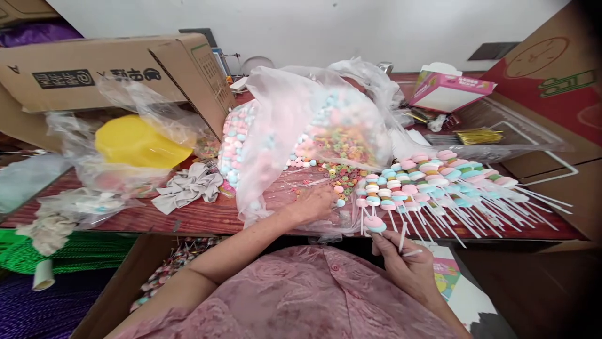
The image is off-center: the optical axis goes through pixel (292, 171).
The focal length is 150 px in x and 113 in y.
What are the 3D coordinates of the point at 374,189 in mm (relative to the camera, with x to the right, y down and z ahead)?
(200, 59, 359)

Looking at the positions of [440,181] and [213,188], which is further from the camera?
[213,188]

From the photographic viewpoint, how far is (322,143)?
432 mm

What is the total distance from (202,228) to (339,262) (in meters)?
0.315

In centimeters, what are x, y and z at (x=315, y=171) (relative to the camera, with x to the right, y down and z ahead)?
(6.9, 0.1, 44.0)

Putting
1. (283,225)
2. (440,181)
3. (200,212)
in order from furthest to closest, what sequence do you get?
1. (200,212)
2. (440,181)
3. (283,225)

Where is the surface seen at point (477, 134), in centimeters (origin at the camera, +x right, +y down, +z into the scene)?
(55.7, -14.3, 44.2)

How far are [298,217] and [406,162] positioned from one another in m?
0.299

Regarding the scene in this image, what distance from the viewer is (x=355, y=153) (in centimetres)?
39.9

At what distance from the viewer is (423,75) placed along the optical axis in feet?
1.661

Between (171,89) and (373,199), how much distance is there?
0.579 m

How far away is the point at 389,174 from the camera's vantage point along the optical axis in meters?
0.364

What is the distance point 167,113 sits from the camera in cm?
35.2

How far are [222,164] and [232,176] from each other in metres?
0.054

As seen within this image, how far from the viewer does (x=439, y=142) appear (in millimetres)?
457

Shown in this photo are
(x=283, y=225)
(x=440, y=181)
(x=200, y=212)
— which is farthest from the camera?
(x=200, y=212)

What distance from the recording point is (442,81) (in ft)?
1.362

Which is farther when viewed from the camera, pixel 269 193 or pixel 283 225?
pixel 269 193

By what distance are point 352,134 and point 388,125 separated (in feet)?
0.425

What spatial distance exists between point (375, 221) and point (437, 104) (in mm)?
620

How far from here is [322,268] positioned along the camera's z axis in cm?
25.4

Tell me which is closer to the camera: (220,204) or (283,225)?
(283,225)

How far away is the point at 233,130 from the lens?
0.424 m
